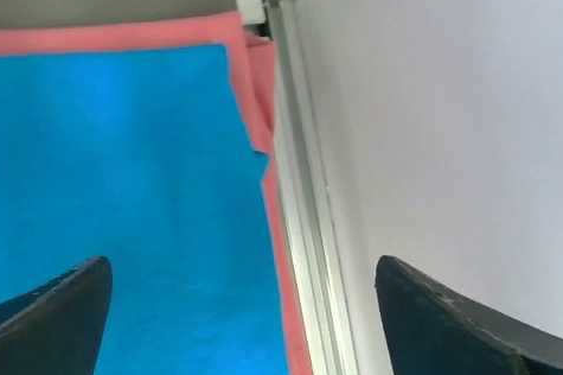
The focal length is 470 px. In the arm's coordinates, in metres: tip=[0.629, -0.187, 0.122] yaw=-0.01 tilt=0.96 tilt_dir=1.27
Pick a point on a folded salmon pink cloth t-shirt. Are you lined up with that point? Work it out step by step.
Folded salmon pink cloth t-shirt: pixel (55, 38)
Spot straight below the gripper: (198, 252)
Error right in the image ≈ -0.058 m
Error up in the image ≈ 0.091 m
Image right, in the arm's axes = (cos(yaw), sin(yaw)) = (cos(-0.01), sin(-0.01)) = (1.000, -0.010)
Image up, in the arm's axes = (-sin(yaw), cos(yaw)) = (0.010, 1.000)
Move = error right × image right + error up × image up = -0.058 × (1.000, -0.010) + 0.091 × (0.010, 1.000) = (-0.057, 0.092) m
Target = tip + move = (0.629, -0.187) + (-0.057, 0.092) = (0.572, -0.095) m
Length of the move = √((-0.057)² + 0.092²) = 0.108 m
Lined up (within 0.02 m)? 0.108 ≥ 0.02, so no
